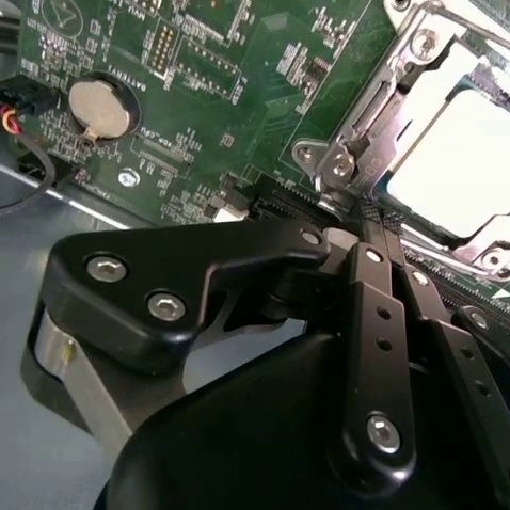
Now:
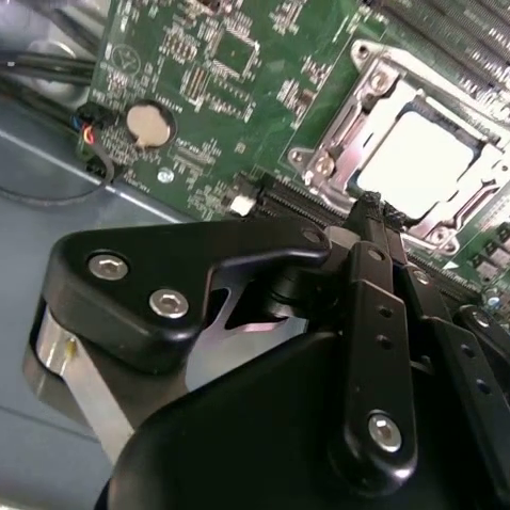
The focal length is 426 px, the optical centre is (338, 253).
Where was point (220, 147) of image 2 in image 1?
[200, 140]
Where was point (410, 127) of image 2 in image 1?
[465, 112]
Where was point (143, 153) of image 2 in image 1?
[96, 146]
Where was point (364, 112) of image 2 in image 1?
[400, 90]
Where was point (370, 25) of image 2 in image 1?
out of view
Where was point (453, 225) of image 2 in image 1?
out of view
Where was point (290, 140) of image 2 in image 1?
[296, 130]
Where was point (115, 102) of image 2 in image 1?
[54, 77]
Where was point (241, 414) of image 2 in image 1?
on the gripper
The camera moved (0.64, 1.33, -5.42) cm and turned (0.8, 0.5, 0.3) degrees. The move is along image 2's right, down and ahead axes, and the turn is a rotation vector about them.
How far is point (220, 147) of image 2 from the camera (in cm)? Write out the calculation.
Match in image 1: (200, 140)
Lens distortion: small
Without the rotation = (200, 140) rotated by (-0.8, -0.5, -0.3) degrees = (196, 147)
Disparity in x = 196 − 220 = -24 px
Pixels from centre = 196 − 338 = -142 px
Depth = (focal length × move right − pixels from centre × move ahead) / disparity = (426 × 0.64 − (-142) × (-5.42)) / (-24) = (272.64 − 769.64) / (-24) = -497 / (-24) = 20.7 cm
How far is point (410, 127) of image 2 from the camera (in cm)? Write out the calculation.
Match in image 1: (465, 112)
Lens distortion: small
Without the rotation = (465, 112) rotated by (-0.8, -0.5, -0.3) degrees = (460, 118)
Disparity in x = 460 − 410 = 50 px
Pixels from centre = 460 − 338 = 122 px
Depth = (focal length × move right − pixels from centre × move ahead) / disparity = (426 × 0.64 − 122 × (-5.42)) / 50 = (272.64 − (-661.24)) / 50 = 933.88 / 50 = 18.7 cm
